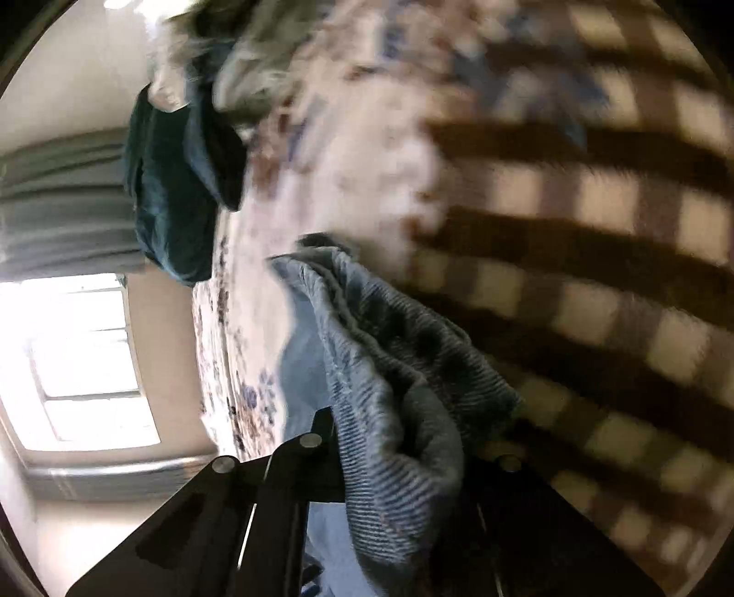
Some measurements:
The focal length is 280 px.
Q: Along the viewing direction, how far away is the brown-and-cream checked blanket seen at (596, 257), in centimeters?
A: Maybe 6.4 centimeters.
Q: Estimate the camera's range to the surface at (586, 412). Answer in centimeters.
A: That's 6.8 centimeters.
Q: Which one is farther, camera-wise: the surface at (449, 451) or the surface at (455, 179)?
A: The surface at (455, 179).
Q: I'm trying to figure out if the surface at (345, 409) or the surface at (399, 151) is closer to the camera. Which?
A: Should be the surface at (345, 409).
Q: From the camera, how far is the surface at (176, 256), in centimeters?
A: It's roughly 62.3 centimeters from the lens.
